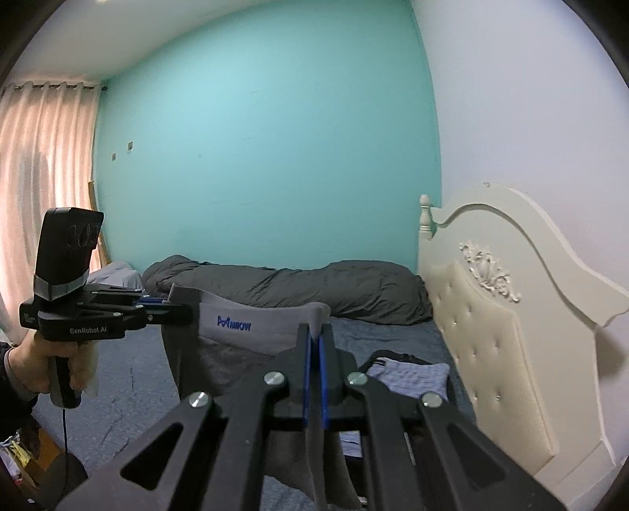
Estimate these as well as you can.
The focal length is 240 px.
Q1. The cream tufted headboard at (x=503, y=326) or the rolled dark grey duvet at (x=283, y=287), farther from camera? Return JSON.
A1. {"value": "rolled dark grey duvet"}

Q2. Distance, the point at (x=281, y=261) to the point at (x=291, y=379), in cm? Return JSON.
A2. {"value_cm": 141.2}

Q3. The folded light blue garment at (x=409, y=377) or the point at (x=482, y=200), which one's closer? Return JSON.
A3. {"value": "folded light blue garment at (x=409, y=377)"}

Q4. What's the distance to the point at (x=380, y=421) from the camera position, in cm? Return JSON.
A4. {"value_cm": 6.1}

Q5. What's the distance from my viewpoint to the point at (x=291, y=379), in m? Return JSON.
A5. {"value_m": 0.085}

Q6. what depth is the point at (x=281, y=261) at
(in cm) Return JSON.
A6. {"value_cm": 148.2}

